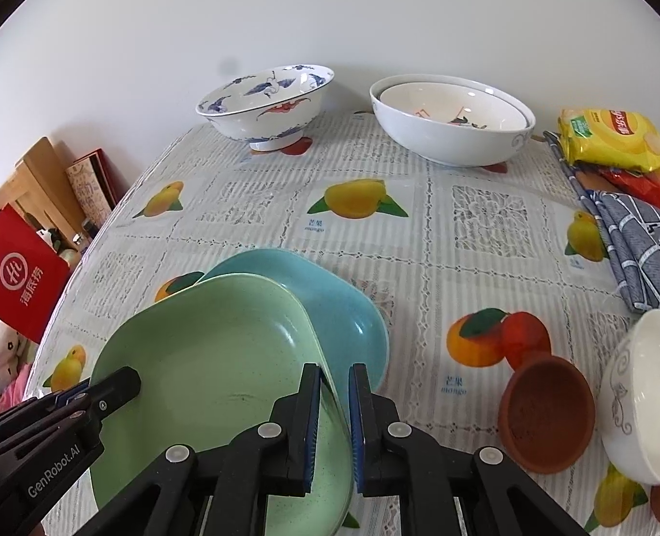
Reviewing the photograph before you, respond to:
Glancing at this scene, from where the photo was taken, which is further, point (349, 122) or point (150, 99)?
point (150, 99)

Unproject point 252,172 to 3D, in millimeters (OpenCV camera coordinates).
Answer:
(-91, -115, 335)

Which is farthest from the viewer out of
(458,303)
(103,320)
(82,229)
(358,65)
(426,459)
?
(82,229)

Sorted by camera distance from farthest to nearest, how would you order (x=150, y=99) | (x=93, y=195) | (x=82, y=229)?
1. (x=93, y=195)
2. (x=82, y=229)
3. (x=150, y=99)

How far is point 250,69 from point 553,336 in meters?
0.53

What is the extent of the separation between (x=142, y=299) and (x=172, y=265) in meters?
0.04

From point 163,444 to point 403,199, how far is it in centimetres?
26.3

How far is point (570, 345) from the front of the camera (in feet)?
0.54

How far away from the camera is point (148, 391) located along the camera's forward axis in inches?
5.49

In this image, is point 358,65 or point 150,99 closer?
point 358,65

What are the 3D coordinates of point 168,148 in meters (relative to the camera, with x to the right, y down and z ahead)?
(-0.280, -0.216, 0.438)

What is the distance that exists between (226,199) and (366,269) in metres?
0.18

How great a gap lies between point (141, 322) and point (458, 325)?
0.666 ft

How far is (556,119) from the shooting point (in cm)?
33.5

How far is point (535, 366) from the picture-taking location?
13.7cm

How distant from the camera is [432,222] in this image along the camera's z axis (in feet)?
0.82

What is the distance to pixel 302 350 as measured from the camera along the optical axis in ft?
0.46

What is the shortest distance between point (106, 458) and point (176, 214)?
268 mm

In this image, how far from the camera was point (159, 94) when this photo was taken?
1.433 feet

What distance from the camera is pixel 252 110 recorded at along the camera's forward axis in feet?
0.91

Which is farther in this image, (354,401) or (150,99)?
(150,99)

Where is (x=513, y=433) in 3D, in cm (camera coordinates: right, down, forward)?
(10.4, 9.0, 12.6)

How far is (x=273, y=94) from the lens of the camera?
39.7 cm
